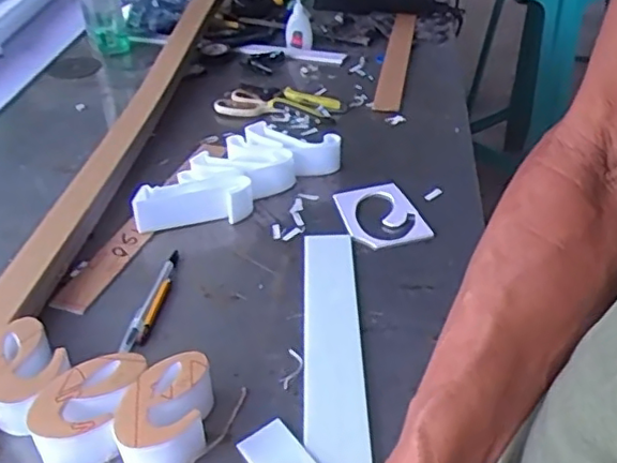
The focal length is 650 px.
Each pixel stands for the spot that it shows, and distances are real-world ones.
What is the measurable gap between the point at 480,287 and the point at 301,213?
1.390 feet

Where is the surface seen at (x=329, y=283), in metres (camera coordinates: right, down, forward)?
(0.021, 0.051, 0.644)

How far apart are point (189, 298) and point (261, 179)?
187mm

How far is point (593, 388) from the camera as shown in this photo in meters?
0.270

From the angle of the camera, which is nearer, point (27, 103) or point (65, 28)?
point (27, 103)

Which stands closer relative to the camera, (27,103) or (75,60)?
(27,103)

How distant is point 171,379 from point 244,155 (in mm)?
356

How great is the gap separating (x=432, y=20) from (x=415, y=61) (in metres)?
0.214

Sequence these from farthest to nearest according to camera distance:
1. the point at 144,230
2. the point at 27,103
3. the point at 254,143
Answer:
the point at 27,103 > the point at 254,143 > the point at 144,230

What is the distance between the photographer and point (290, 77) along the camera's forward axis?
1.071 m

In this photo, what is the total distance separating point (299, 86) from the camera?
40.99 inches

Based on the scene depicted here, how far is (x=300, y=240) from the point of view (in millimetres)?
715

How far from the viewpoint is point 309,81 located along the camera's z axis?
41.58 inches

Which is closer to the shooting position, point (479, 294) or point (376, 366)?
point (479, 294)

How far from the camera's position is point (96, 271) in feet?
2.215

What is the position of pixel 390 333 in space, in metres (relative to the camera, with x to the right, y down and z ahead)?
(0.075, 0.093, 0.596)

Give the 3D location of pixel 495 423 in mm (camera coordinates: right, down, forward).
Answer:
(91, 93, 317)

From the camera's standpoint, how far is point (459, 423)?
307 millimetres

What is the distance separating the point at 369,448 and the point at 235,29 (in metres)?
0.902

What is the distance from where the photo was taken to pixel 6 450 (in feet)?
1.655

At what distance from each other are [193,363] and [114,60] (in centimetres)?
77.0

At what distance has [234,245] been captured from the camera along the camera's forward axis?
2.333ft

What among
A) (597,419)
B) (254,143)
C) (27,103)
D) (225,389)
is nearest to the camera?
(597,419)
